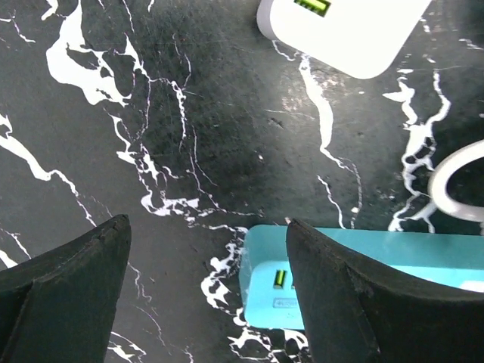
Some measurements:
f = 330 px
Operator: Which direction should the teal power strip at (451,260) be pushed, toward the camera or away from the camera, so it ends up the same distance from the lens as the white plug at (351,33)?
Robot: toward the camera
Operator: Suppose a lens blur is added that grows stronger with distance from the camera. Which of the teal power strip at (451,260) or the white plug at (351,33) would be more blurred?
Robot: the teal power strip
